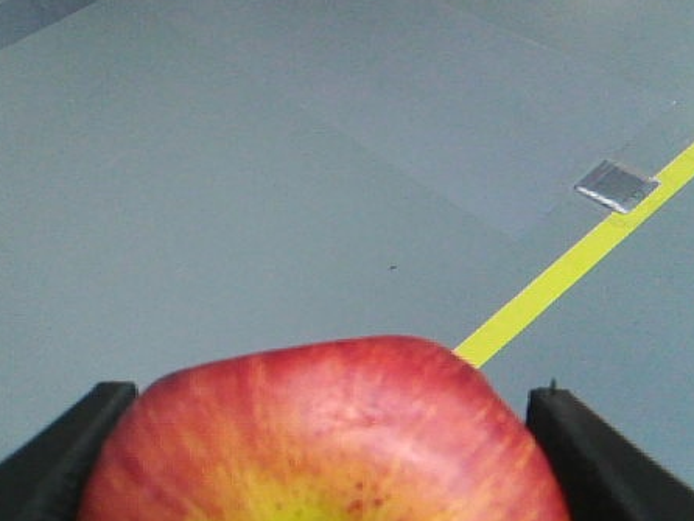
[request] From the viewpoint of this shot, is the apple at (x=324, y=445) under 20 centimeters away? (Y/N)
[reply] Y
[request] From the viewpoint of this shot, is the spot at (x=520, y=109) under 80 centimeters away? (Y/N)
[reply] N
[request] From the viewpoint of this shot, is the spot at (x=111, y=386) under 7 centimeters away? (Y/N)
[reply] N
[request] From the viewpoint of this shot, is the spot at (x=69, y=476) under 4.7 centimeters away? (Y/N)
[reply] N
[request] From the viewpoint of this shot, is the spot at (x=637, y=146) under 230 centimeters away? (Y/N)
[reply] Y
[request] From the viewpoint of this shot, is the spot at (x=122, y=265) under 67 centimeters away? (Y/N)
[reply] N
